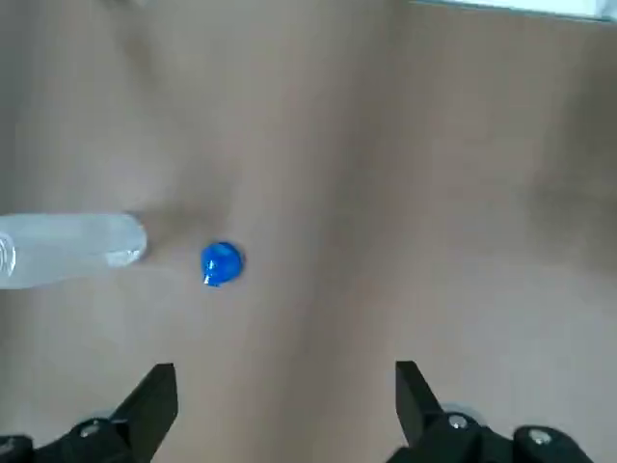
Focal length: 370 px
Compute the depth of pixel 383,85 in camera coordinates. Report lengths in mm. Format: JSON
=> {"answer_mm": 535}
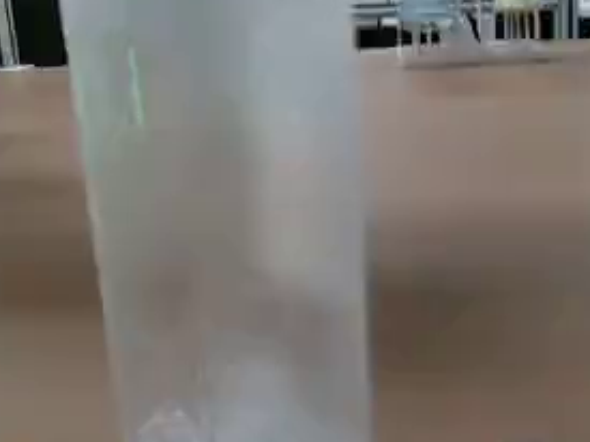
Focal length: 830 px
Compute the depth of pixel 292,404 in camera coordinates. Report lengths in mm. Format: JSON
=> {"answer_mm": 264}
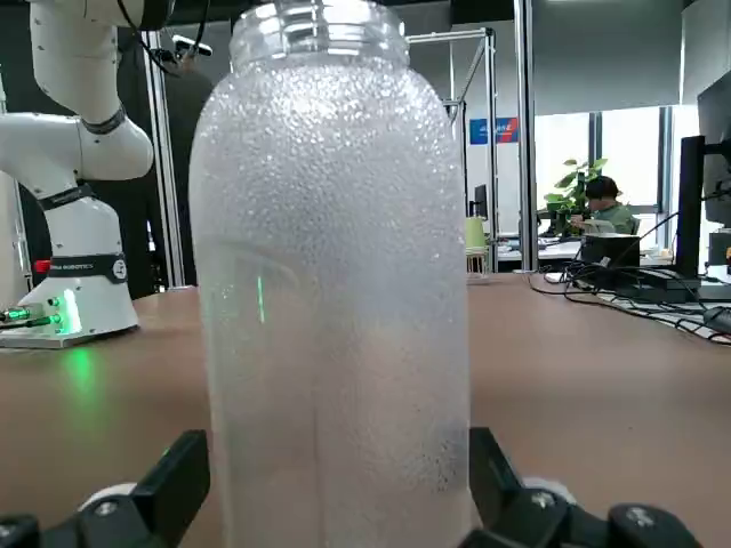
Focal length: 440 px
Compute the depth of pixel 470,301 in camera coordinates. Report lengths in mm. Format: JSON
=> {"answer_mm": 968}
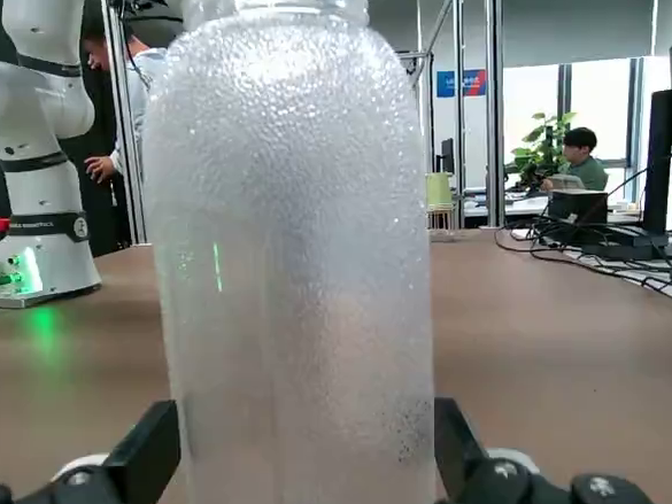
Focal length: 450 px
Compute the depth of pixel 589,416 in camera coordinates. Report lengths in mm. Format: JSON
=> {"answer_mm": 329}
